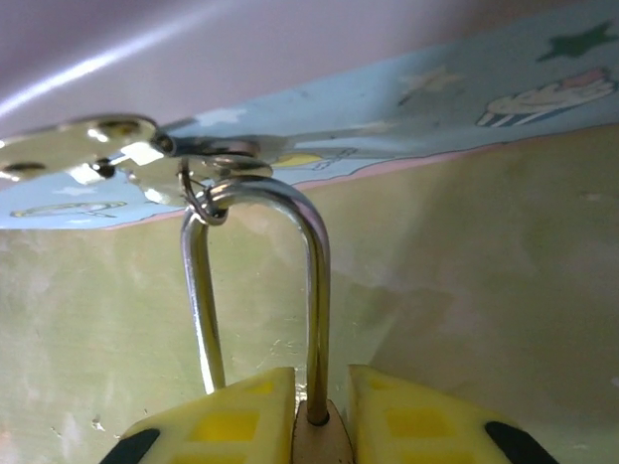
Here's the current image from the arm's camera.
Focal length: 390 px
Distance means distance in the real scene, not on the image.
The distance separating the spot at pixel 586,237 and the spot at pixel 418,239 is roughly 32 millimeters.
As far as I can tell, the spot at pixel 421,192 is 87 millimeters from the camera.
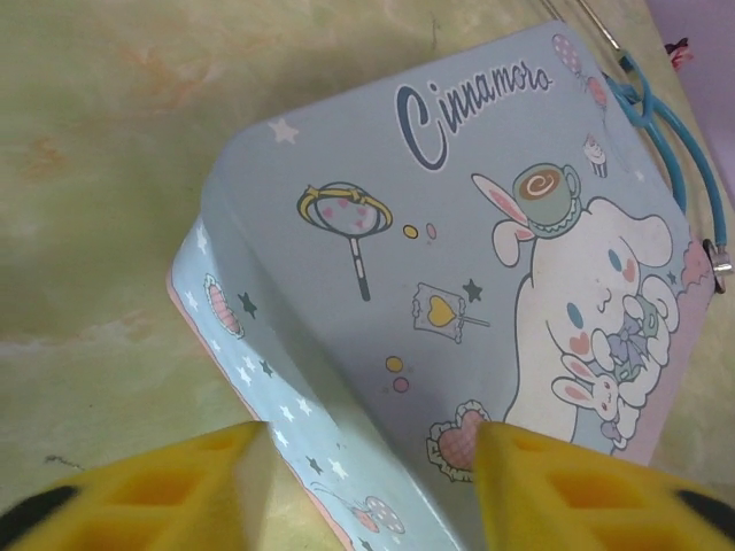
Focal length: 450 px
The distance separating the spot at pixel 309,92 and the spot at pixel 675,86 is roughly 446 millimeters.
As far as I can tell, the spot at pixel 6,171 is 129 millimeters from the camera.
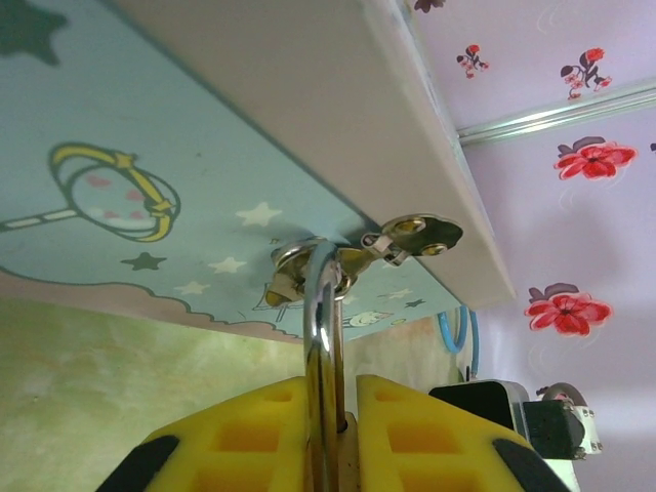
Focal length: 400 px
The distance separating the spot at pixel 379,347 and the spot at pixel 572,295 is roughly 513 millimeters.
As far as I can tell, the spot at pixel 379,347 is 283 millimeters from the camera.
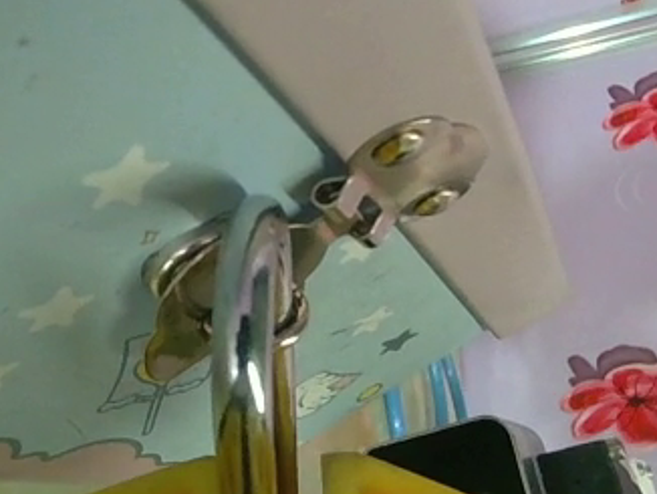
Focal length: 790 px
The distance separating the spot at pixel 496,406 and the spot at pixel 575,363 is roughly 78 millimeters.
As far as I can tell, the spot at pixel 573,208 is 774 millimeters from the camera.
